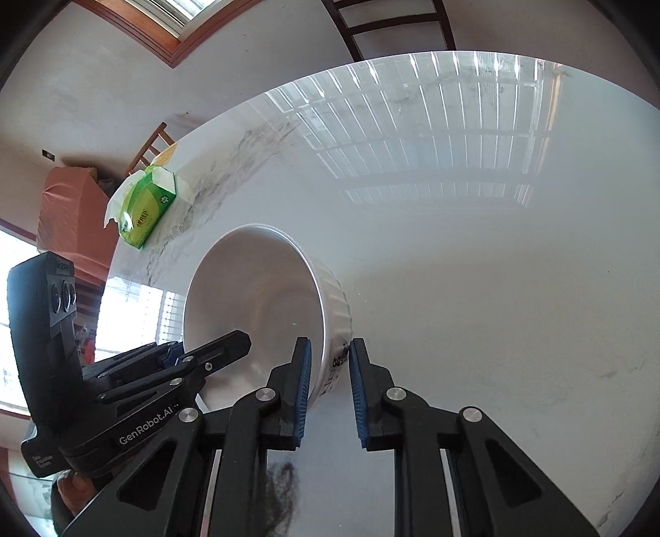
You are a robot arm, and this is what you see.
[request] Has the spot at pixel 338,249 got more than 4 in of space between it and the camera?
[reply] Yes
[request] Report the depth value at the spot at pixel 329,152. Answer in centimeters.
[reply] The depth is 21.9 cm.
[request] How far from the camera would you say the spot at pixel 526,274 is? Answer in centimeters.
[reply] It's about 12.1 cm away.
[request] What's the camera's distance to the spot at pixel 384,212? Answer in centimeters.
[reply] About 17.7 cm from the camera.
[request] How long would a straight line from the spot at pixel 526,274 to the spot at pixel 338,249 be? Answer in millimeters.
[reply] roughly 133 mm
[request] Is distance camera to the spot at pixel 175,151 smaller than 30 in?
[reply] Yes
